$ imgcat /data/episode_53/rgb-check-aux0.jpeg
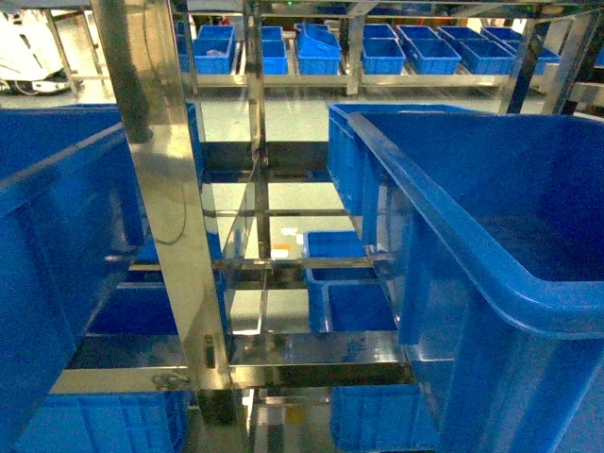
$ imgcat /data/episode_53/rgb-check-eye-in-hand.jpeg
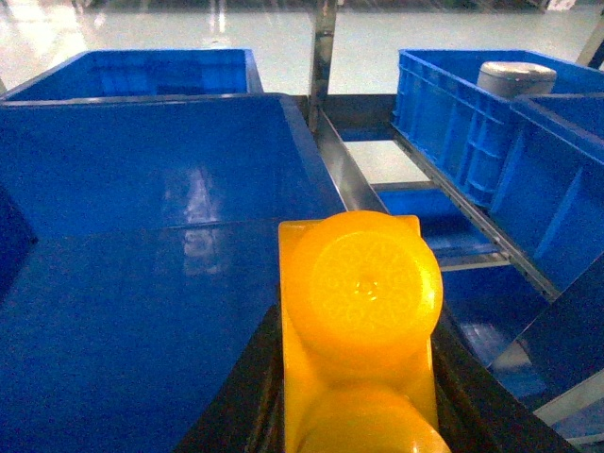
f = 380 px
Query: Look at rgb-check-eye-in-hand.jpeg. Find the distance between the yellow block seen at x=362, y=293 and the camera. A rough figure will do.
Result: 3 inches.
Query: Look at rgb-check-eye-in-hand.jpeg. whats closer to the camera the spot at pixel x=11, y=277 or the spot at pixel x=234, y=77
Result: The spot at pixel x=11, y=277.
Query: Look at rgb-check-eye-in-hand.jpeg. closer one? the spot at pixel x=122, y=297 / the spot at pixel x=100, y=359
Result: The spot at pixel x=100, y=359.
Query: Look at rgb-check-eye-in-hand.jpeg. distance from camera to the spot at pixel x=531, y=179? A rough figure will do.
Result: 19 inches.
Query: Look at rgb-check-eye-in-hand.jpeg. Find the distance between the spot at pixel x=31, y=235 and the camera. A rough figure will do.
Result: 18 inches.
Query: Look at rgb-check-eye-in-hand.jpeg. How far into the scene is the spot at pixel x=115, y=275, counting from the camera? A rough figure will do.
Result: 17 inches.
